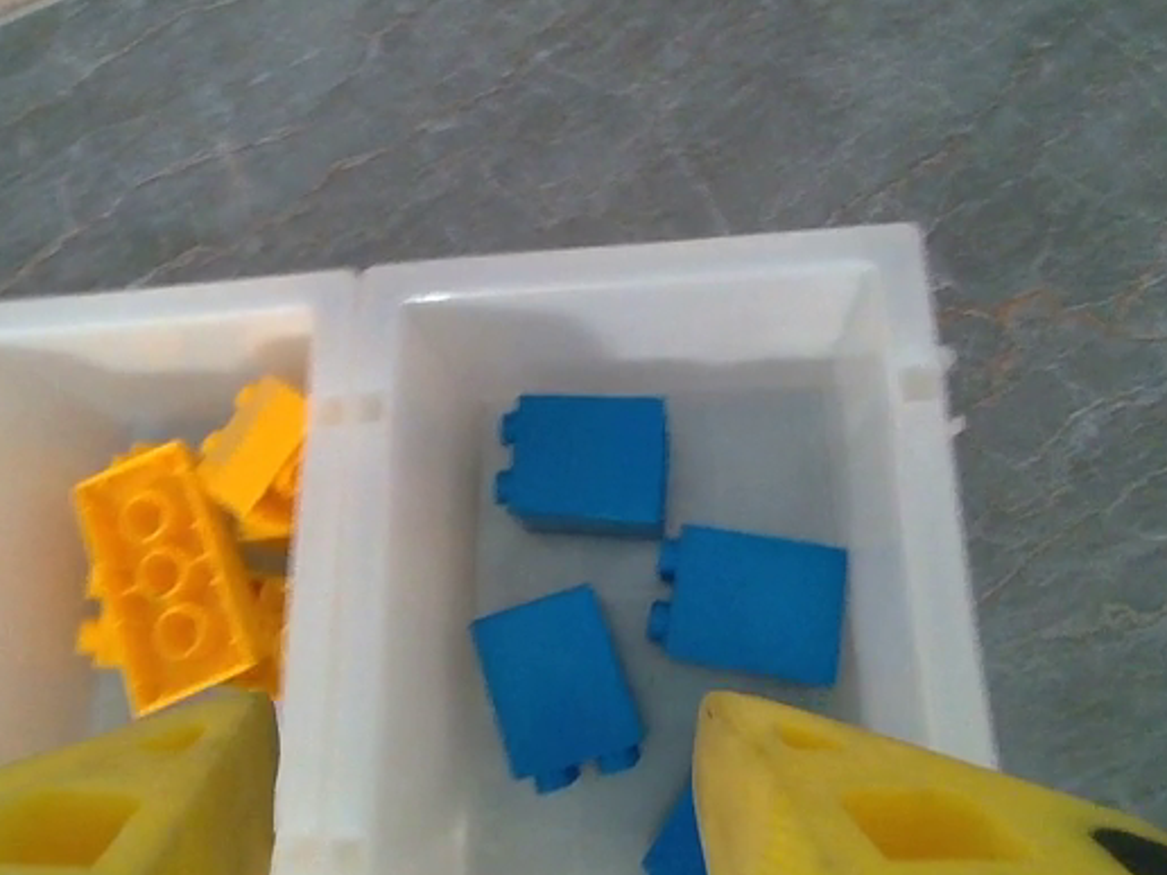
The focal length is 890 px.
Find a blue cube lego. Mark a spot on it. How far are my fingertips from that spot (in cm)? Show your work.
Where the fingertips would meet: pixel (487, 736), depth ≈ 9.3 cm
Blue cube lego: pixel (557, 683), depth ≈ 20.9 cm
Forward = object depth - fingertip depth = 20.9 - 9.3 = 11.6 cm
Right of the fingertips ≈ 1.7 cm
Down from the fingertips ≈ 3.1 cm
Total distance = sqrt(forward^2 + right^2 + down^2) = sqrt(11.6^2 + 1.7^2 + 3.1^2) = 12.1 cm
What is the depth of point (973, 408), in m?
0.240
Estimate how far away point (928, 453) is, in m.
0.167
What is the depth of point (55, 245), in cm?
33.3
